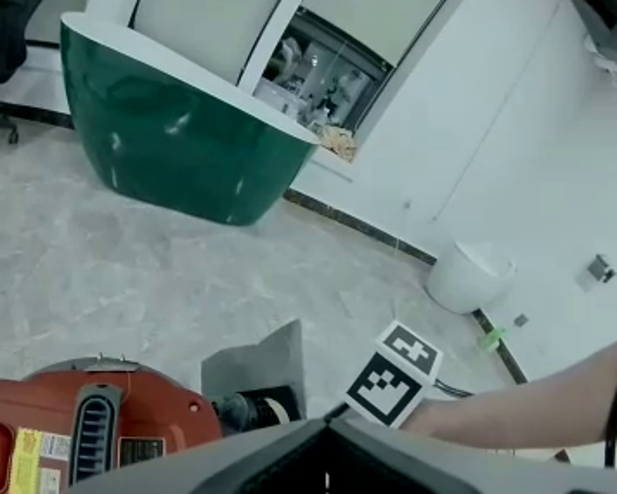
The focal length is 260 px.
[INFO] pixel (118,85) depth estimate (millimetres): 765
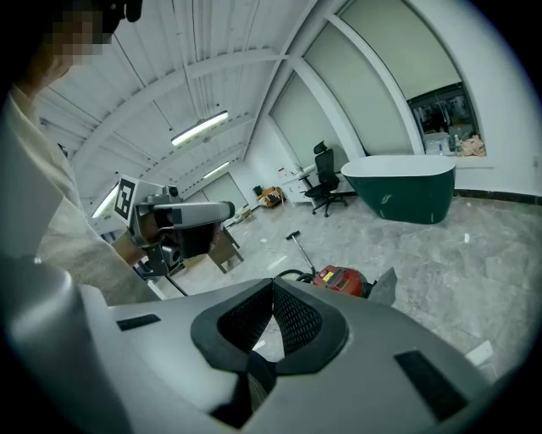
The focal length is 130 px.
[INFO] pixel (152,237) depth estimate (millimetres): 139
